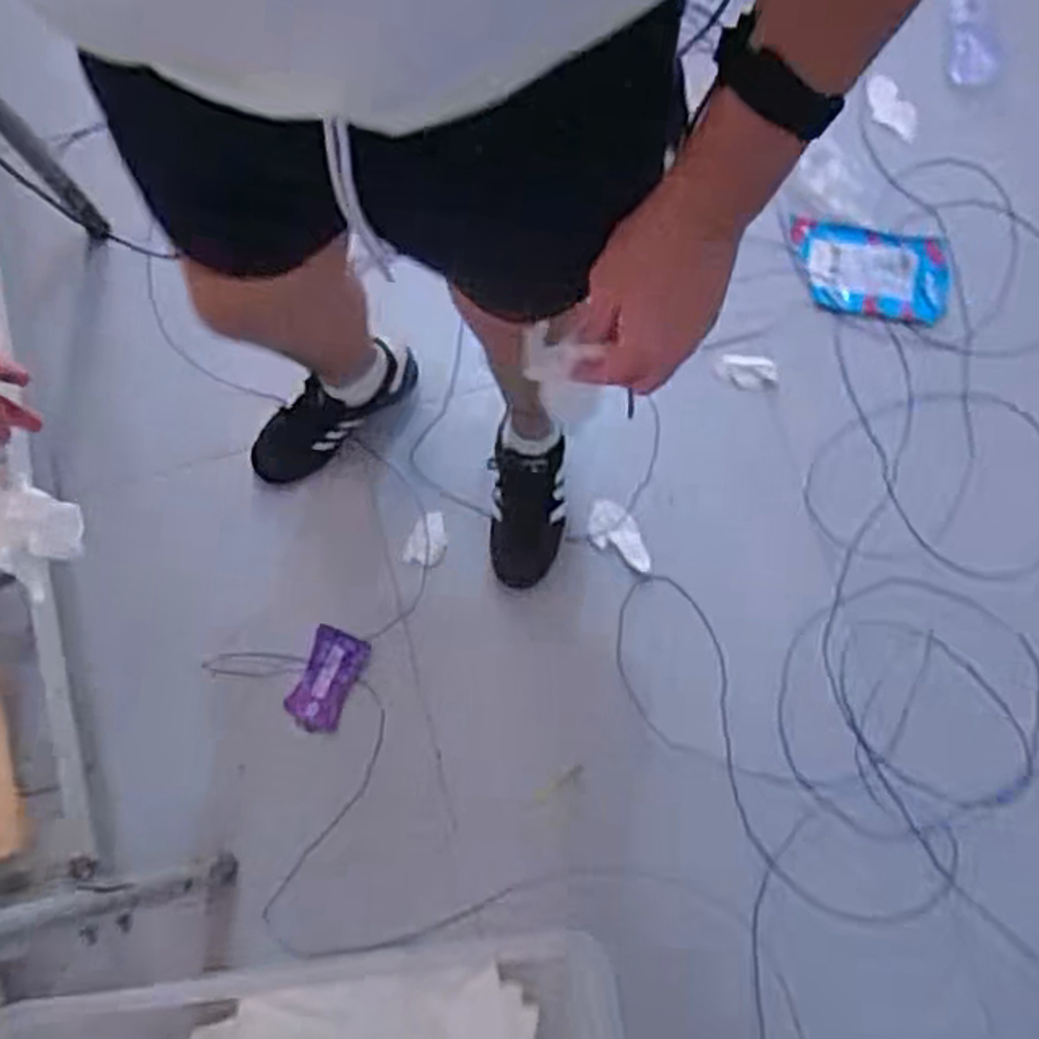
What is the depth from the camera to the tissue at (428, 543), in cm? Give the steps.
Edges: (427, 512), (426, 568)
True size across the view ≈ 7.9 cm
Apparent size = √((427 - 426)² + (568 - 512)²) = 56 px
Focal length ≈ 1000 px
Depth = focal length × true size / apparent size = 1000 × 7.9 / 56 = 141.1 cm
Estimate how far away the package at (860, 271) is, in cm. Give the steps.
Edges: (794, 256), (950, 280)
True size across the view ≈ 24.0 cm
Apparent size = √((950 - 794)² + (280 - 256)²) = 158 px
Depth = focal length × true size / apparent size = 1000 × 24.0 / 158 = 151.9 cm
